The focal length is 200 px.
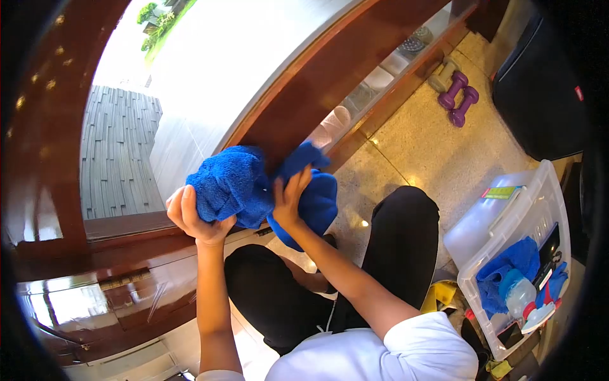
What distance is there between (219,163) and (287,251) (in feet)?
2.28

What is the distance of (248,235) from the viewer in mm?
515

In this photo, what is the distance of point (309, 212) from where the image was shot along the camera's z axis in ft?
1.49

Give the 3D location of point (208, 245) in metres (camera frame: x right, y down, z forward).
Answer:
(-0.146, 0.093, 0.277)

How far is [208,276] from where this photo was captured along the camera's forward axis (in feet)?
0.91

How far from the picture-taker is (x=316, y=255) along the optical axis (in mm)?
369

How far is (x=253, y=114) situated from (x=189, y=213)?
0.438 feet

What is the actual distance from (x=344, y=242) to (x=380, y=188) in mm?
236

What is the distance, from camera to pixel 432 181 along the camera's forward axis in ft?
1.77

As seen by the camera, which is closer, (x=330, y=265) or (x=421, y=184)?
(x=330, y=265)

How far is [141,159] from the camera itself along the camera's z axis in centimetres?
153.1

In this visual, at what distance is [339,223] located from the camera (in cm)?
69.2

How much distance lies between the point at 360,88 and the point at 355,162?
308 mm

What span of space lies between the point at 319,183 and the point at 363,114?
215mm

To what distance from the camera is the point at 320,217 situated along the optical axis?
1.485 feet

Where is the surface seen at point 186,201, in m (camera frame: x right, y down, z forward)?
(-0.118, 0.015, 0.180)

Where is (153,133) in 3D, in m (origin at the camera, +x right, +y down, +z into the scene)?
(-1.845, -0.680, 1.881)

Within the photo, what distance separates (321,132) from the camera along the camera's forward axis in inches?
29.92

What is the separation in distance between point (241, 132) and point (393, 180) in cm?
54.7
